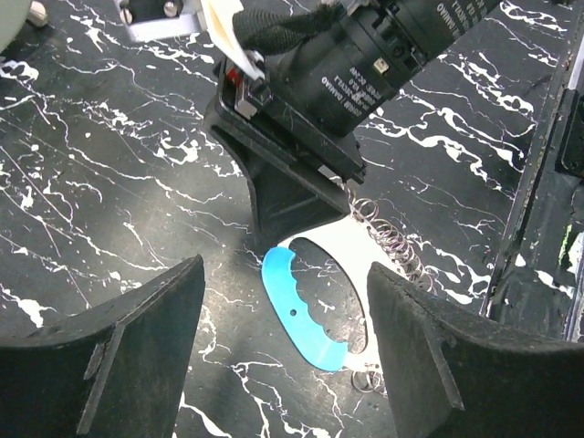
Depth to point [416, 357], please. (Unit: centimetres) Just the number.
9.0
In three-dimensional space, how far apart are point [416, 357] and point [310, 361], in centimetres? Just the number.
22.4
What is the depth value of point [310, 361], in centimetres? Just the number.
29.8
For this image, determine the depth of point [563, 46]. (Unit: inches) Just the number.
18.3
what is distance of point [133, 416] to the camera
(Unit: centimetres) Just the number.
8.4
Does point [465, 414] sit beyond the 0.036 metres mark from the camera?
yep
